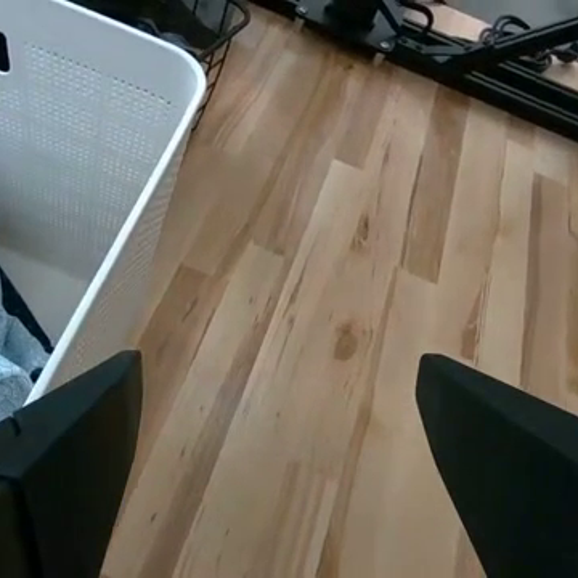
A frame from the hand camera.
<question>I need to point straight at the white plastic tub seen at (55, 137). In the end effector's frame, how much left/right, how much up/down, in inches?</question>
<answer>Left 4.4 in; up 1.5 in</answer>
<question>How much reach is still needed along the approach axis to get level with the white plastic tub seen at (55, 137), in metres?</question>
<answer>0.216 m</answer>
